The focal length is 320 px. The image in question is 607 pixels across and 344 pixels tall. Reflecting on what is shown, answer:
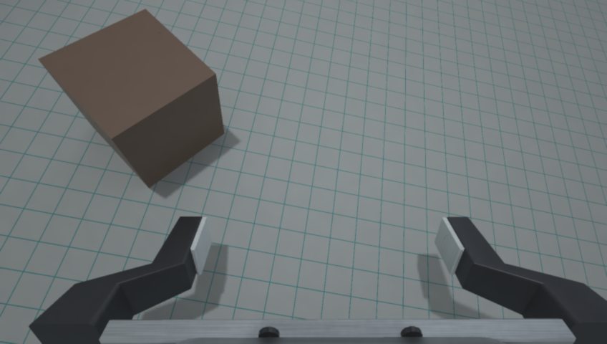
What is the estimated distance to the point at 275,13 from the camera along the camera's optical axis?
0.22 meters

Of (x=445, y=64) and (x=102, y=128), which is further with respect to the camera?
(x=445, y=64)

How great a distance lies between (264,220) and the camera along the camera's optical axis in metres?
0.16

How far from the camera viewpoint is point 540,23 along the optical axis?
260 mm

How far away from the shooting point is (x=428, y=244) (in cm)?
16.5

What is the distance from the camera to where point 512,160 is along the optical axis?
0.644 feet

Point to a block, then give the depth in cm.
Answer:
[141, 93], 12.3 cm

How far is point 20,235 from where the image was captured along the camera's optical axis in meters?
0.14

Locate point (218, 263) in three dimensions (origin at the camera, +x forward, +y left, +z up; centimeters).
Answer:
(14.6, 3.9, -4.2)

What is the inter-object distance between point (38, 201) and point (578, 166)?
11.82 inches

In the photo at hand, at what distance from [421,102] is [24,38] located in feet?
0.78

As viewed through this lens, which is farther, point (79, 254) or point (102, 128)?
point (79, 254)

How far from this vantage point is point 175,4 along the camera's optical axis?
0.686 feet

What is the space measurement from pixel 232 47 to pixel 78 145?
10.2cm

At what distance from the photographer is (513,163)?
0.20 meters

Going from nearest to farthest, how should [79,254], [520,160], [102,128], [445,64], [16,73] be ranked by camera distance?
[102,128] → [79,254] → [16,73] → [520,160] → [445,64]

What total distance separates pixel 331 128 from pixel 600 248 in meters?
0.16

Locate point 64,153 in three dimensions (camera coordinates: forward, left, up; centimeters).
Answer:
(15.7, 11.7, 0.9)
